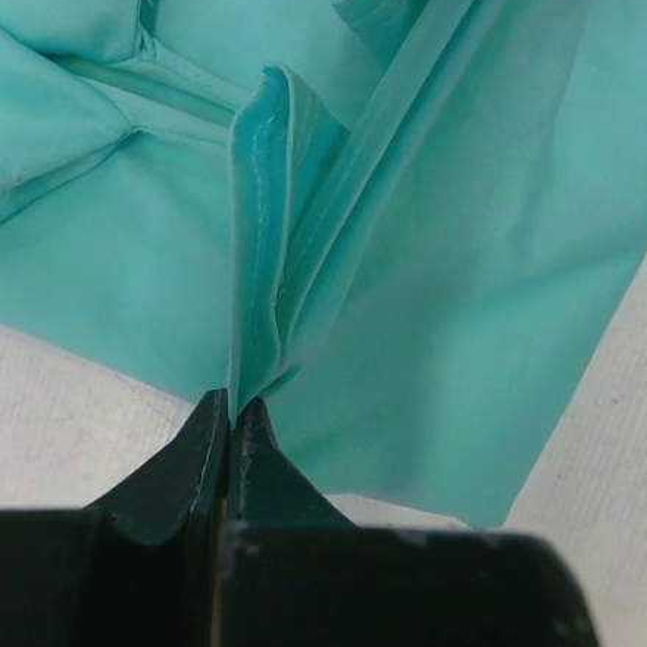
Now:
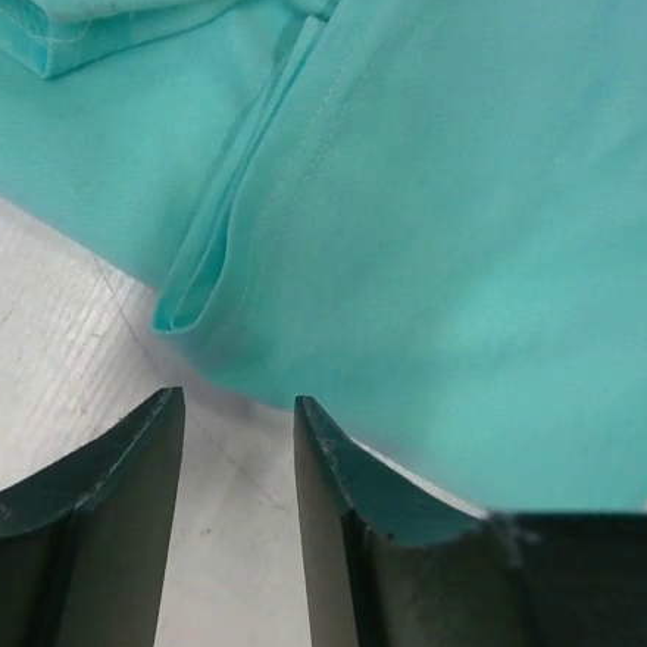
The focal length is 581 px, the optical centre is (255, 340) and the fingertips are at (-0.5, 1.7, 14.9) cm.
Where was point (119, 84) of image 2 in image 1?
[48, 217]
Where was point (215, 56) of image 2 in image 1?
[113, 185]
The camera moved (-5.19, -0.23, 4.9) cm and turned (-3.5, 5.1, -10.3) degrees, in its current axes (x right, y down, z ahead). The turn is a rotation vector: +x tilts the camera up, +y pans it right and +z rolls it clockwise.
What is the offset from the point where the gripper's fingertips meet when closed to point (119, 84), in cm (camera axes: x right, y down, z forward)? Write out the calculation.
Match in image 1: (48, 217)
Lens distortion: small
Corrected for the turn = (48, 217) rotated by (3.5, -5.1, 10.3) degrees = (14, 133)
Shift in x = 14 − 119 = -105 px
Pixels from centre = 14 − 255 = -241 px
Depth = (focal length × move right − pixels from centre × move ahead) / shift = (581 × (-5.19) − (-241) × 4.9) / (-105) = (-3015.39 − (-1180.9)) / (-105) = -1834.49 / (-105) = 17.5 cm
Right of the camera = (x − centre x) × depth / focal length = (119 − 255) × 17.5 / 581 = -4.1 cm
Down from the camera = (y − centre y) × depth / focal length = (84 − 340) × 17.5 / 581 = -7.7 cm
Offset = (right, down, depth) − fingertips = (-4.1, -7.7, 17.5) − (-0.5, 1.7, 14.9) = (-3.6, -9.4, 2.6) cm
Between the fingers? no
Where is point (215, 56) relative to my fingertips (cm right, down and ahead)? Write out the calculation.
Match in image 1: (113, 185)
Lens distortion: small
Corrected for the turn = (113, 185) rotated by (3.5, -5.1, 10.3) degrees = (89, 113)
Shift in x = 89 − 215 = -126 px
Pixels from centre = 89 − 255 = -166 px
Depth = (focal length × move right − pixels from centre × move ahead) / shift = (581 × (-5.19) − (-166) × 4.9) / (-126) = (-3015.39 − (-813.4)) / (-126) = -2201.99 / (-126) = 17.5 cm
Right of the camera = (x − centre x) × depth / focal length = (215 − 255) × 17.5 / 581 = -1.2 cm
Down from the camera = (y − centre y) × depth / focal length = (56 − 340) × 17.5 / 581 = -8.6 cm
Offset = (right, down, depth) − fingertips = (-1.2, -8.6, 17.5) − (-0.5, 1.7, 14.9) = (-0.7, -10.3, 2.6) cm
Between the fingers? no
